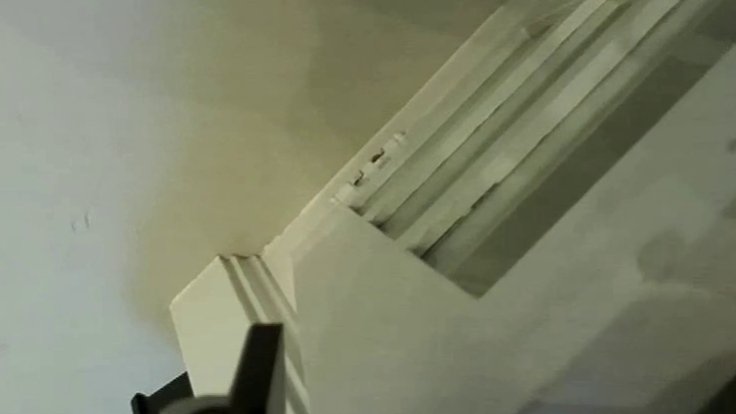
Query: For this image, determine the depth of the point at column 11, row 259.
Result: 22.3 inches
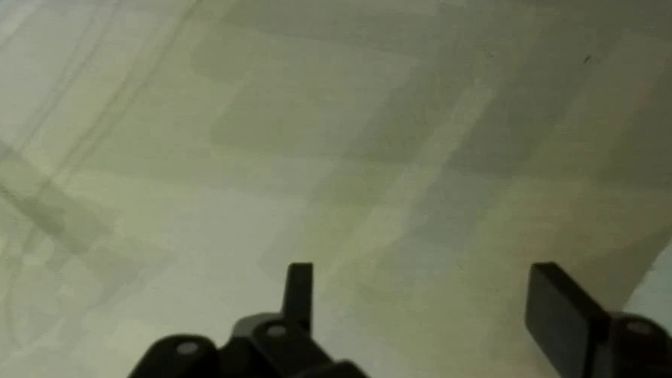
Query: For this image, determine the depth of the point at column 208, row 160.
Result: 22.0 inches
